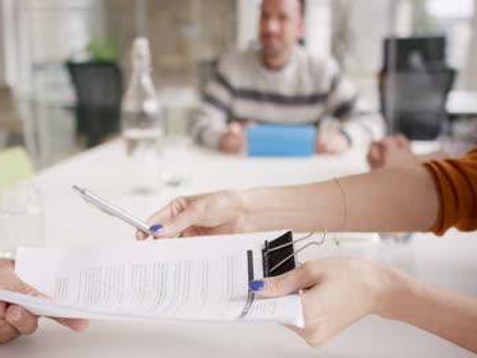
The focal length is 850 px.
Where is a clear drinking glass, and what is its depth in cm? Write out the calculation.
Pixel: (15, 219)
Edges: (11, 258), (19, 185)
Size in the image = √((19 − 11)² + (258 − 185)²) = 73 px
Actual size ≈ 8.1 cm
Depth = focal length × actual size / size in the image = 850 × 8.1 / 73 = 94.3 cm
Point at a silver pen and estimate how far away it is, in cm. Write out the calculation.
Pixel: (113, 209)
Edges: (73, 187), (153, 233)
Size in the image = √((153 − 73)² + (233 − 187)²) = 92 px
Actual size ≈ 8.6 cm
Depth = focal length × actual size / size in the image = 850 × 8.6 / 92 = 79.5 cm
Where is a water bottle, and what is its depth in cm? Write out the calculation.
Pixel: (142, 122)
Edges: (138, 38), (147, 191)
Size in the image = √((147 − 138)² + (191 − 38)²) = 153 px
Actual size ≈ 23.7 cm
Depth = focal length × actual size / size in the image = 850 × 23.7 / 153 = 131.7 cm
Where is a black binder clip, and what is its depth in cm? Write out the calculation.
Pixel: (285, 252)
Edges: (263, 266), (324, 228)
Size in the image = √((324 − 263)² + (266 − 228)²) = 72 px
Actual size ≈ 5.8 cm
Depth = focal length × actual size / size in the image = 850 × 5.8 / 72 = 68.5 cm
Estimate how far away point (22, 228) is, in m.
0.929
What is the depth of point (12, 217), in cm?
93.0
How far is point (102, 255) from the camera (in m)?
0.737
